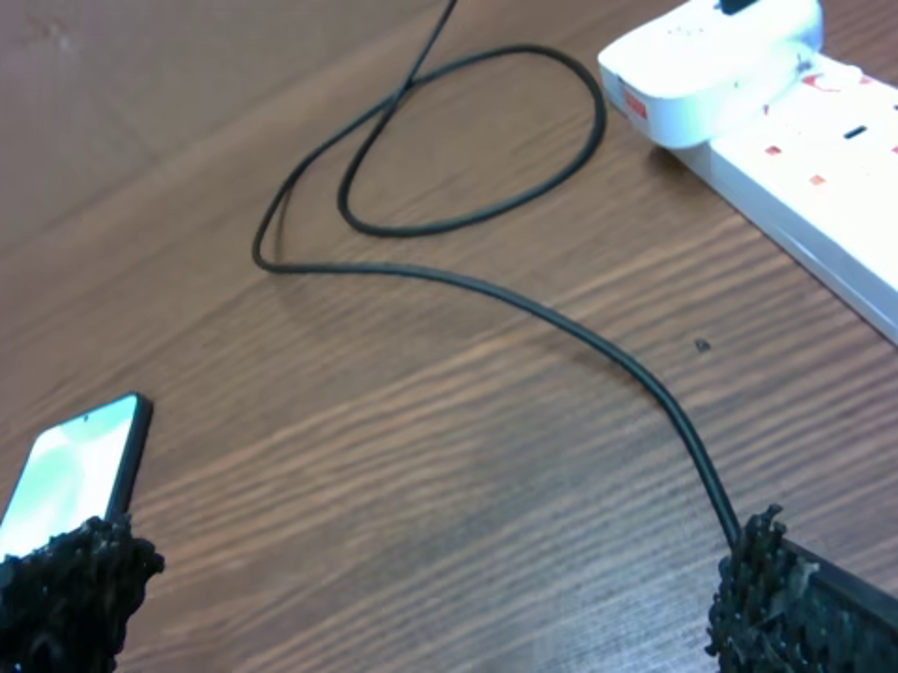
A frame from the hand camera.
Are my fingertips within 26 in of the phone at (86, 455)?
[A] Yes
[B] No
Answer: A
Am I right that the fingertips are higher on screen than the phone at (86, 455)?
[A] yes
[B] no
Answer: B
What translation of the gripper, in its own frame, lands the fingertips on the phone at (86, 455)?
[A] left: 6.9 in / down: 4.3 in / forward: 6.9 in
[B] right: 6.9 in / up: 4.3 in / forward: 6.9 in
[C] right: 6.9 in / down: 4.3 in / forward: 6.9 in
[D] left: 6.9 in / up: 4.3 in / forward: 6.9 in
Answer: A
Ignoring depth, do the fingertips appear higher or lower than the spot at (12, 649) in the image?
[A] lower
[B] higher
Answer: B
